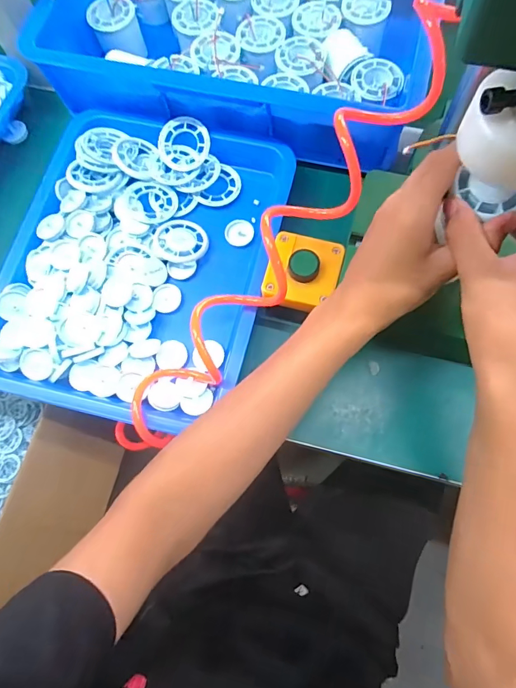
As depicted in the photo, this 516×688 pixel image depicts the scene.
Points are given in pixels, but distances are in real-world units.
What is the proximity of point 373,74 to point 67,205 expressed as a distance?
1.177 ft

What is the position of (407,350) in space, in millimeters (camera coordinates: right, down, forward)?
(162, 7, 430)

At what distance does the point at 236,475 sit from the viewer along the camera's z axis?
32.1 centimetres

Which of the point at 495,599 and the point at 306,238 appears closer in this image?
the point at 495,599

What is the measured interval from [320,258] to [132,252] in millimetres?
204

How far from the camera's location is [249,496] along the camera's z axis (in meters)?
0.533

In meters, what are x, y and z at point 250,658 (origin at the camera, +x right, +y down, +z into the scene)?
(-0.005, 0.259, 0.329)

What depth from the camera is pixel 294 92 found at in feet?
1.447

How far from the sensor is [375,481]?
1.929 ft

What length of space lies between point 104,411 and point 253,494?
9.28 inches

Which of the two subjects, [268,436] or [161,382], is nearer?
[268,436]

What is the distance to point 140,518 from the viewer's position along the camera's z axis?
291 mm

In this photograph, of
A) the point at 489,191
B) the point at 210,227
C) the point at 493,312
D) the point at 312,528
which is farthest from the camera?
the point at 312,528

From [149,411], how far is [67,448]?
501 millimetres

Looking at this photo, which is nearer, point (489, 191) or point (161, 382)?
point (489, 191)

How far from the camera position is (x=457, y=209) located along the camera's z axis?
27.8 cm

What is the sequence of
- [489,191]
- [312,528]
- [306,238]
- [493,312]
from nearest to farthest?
[493,312], [489,191], [306,238], [312,528]

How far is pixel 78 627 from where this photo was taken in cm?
23.5

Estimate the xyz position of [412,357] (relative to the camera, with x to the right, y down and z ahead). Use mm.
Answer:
(164, 15, 421)

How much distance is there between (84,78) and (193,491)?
46.3 cm

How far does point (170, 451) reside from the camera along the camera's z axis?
12.45 inches

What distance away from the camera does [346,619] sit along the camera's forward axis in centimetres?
49.7

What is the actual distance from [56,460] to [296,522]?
482 mm
